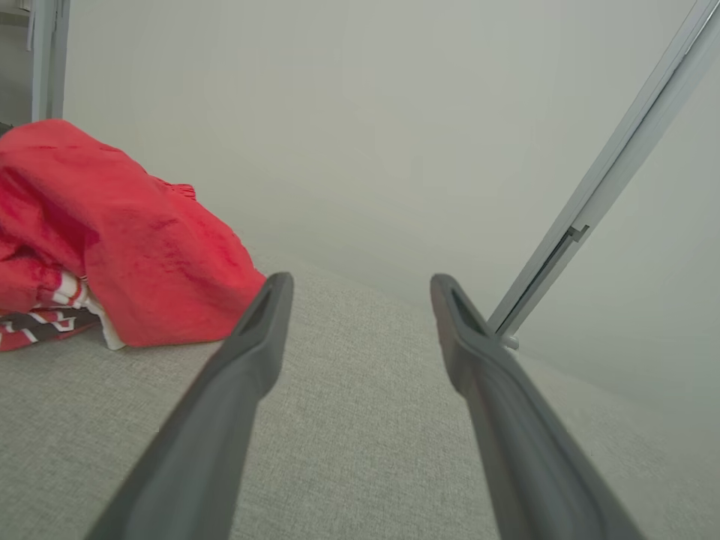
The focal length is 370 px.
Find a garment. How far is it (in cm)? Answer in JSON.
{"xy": [82, 240], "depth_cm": 21.6}
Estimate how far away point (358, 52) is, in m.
0.603
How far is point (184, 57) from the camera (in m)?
0.646
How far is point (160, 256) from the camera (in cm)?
24.5
